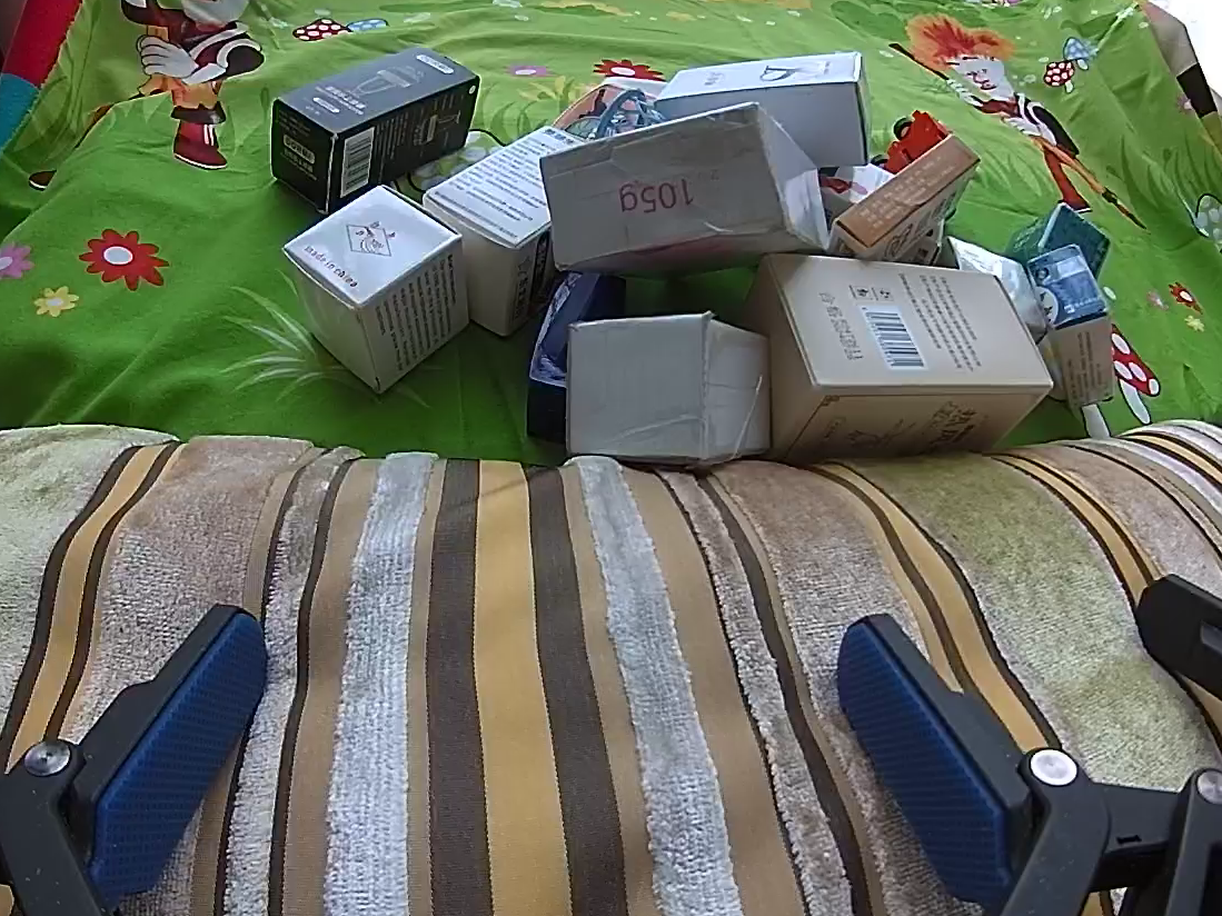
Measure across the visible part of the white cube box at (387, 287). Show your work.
True span ≈ 5.4 cm
Edge pixels: (331, 214), (436, 350)
Span in pixels = √((436 − 331)² + (350 − 214)²) = 172 px
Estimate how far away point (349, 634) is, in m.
0.102
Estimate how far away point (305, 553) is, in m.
0.115
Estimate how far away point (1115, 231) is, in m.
0.334
